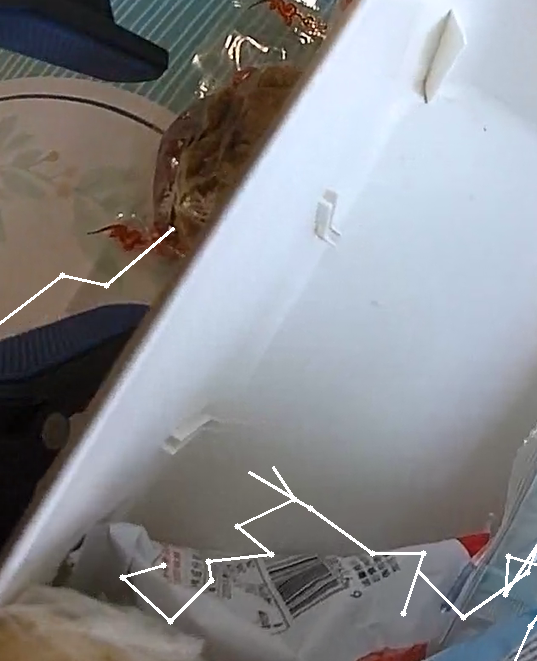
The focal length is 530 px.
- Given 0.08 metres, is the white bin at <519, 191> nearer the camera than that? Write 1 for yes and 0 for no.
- 0
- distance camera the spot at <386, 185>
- That's 0.135 metres.
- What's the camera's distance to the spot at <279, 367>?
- Its depth is about 0.137 metres.
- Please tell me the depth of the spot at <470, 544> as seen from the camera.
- It's about 0.117 metres away.
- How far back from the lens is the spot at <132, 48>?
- The depth is 0.088 metres.
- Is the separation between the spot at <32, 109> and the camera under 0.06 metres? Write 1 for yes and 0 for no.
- 0
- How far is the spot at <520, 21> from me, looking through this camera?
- The camera is 0.099 metres from the spot at <520, 21>.
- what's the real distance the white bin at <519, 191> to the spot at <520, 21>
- About 0.051 metres, straight-line.
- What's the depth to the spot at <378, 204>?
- It's roughly 0.135 metres from the lens.
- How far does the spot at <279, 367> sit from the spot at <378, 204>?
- The distance is about 0.051 metres.
